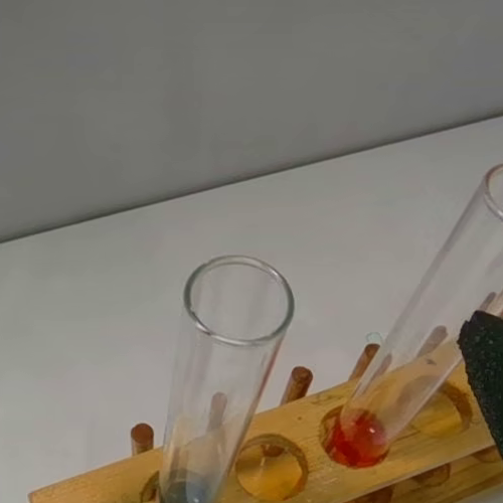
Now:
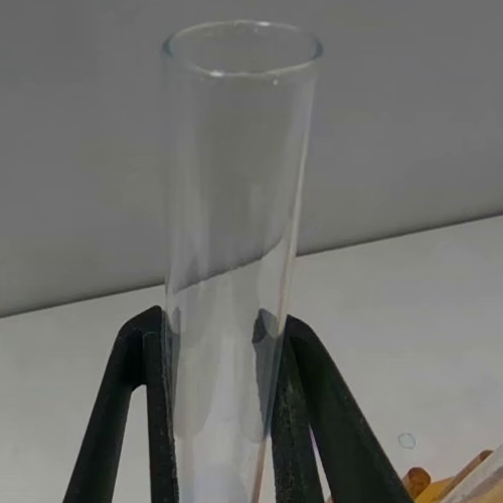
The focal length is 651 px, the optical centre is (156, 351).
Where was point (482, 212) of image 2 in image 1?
[447, 123]
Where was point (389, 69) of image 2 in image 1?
out of view
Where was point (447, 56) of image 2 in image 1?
out of view
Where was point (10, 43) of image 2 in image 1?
out of view
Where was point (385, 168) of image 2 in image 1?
[346, 79]
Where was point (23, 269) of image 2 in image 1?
out of view
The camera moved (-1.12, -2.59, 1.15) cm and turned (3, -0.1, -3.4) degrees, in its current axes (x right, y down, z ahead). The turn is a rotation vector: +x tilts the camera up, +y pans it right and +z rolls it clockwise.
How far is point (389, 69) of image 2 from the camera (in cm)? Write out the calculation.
Same point in image 1: out of view, so can't triangulate
Depth by eye ≈ 30.5 cm
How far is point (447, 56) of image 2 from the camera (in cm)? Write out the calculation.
Same point in image 1: out of view, so can't triangulate
Depth by eye ≈ 30.9 cm
